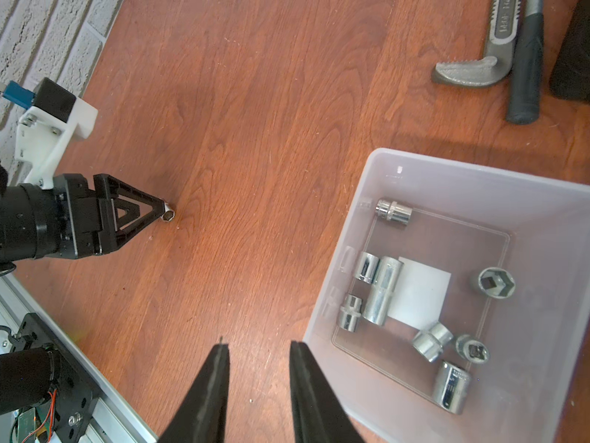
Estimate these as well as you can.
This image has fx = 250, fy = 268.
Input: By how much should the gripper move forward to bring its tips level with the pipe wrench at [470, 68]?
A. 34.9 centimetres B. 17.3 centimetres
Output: B.
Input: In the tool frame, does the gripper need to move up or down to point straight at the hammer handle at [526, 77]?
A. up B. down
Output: A.
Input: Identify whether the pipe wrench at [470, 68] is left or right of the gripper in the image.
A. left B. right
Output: B.
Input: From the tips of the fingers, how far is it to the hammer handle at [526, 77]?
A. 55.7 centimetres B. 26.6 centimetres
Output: B.
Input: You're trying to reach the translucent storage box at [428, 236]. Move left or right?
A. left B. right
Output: B.
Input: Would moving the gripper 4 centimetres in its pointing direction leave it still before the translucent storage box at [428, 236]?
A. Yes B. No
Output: A.
